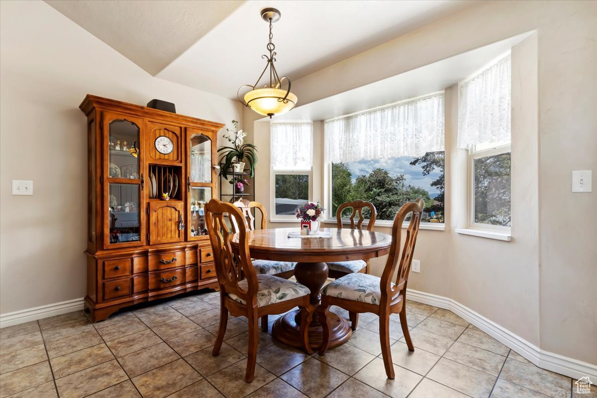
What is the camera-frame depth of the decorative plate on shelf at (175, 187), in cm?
301.8
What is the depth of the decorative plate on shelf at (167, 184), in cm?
296.9
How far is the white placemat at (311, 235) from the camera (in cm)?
226.6
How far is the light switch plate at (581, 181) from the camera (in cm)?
164.0
